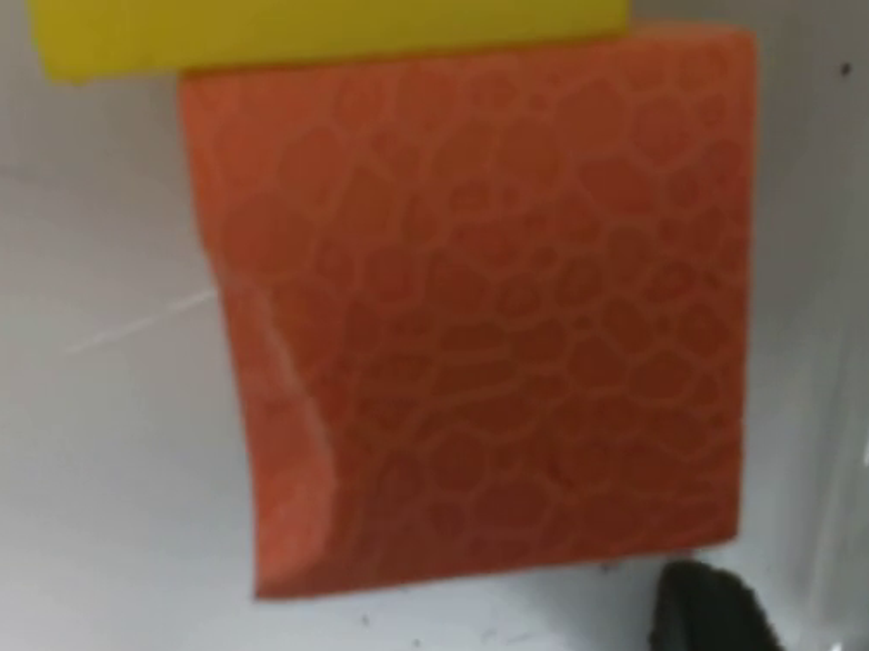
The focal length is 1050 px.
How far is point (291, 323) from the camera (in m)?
0.075
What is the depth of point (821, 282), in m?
0.107
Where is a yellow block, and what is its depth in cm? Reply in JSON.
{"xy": [332, 7], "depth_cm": 6.8}
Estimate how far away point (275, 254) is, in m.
0.073
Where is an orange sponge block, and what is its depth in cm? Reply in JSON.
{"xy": [488, 301], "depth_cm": 7.6}
